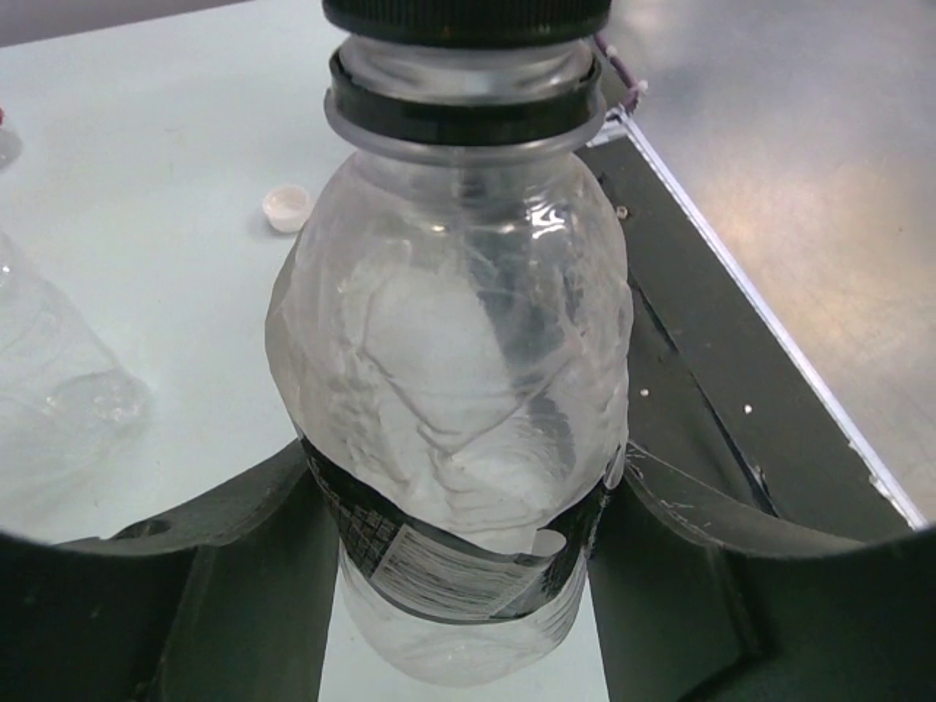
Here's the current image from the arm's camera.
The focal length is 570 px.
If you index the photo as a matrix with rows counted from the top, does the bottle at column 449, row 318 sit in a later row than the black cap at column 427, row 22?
yes
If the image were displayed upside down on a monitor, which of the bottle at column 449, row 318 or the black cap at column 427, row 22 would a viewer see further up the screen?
the bottle
